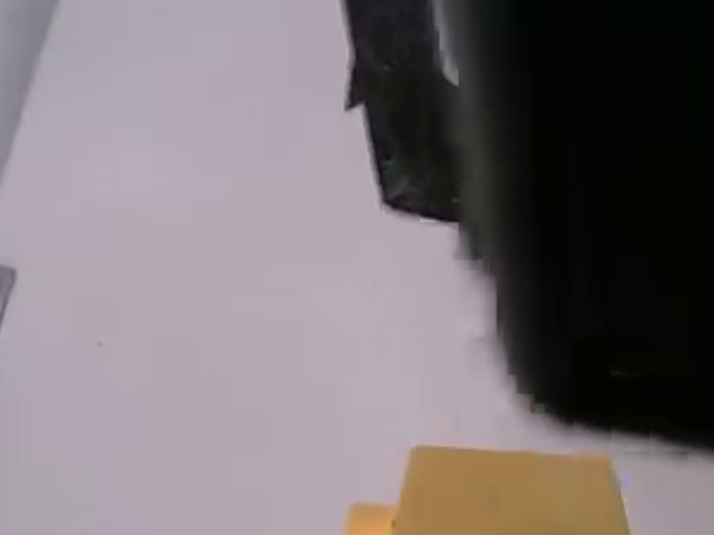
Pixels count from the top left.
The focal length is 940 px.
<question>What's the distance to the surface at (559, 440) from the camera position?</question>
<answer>About 25.4 cm.</answer>
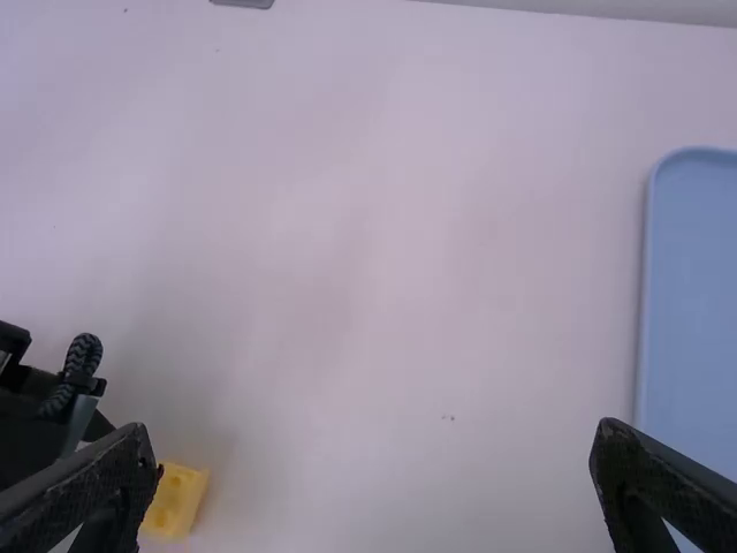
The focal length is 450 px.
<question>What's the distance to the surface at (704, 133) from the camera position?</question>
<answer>About 31.4 cm.</answer>
